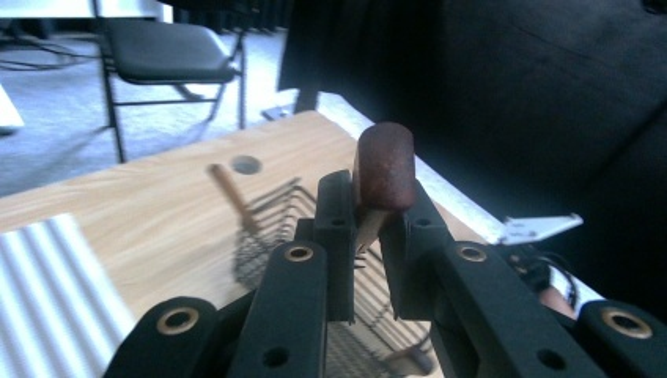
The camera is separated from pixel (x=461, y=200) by 146.5 centimetres.
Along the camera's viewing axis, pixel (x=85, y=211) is 42.8 centimetres out.
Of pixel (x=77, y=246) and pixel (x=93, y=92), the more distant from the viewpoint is pixel (x=93, y=92).
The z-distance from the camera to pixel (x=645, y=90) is 95.0 centimetres.
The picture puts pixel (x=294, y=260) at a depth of 7.0 centimetres.
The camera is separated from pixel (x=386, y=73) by 154.0 centimetres.
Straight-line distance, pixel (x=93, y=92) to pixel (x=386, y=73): 134.2 centimetres.
